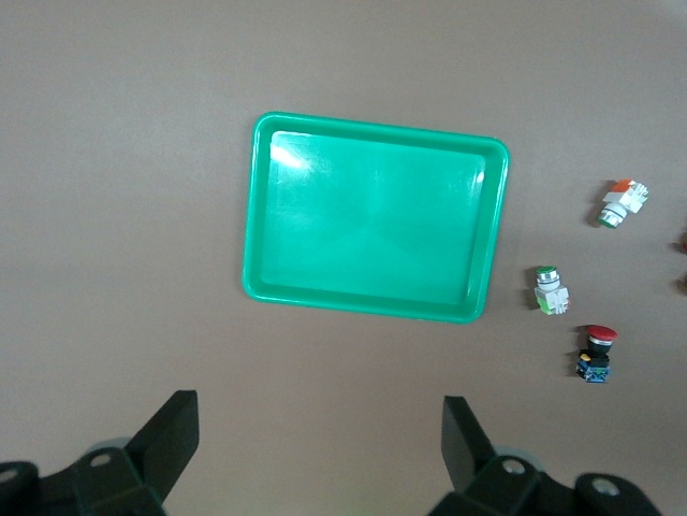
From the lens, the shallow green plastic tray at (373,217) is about fifty-eight centimetres away.
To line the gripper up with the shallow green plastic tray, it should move five centimetres to the right and nine centimetres up.
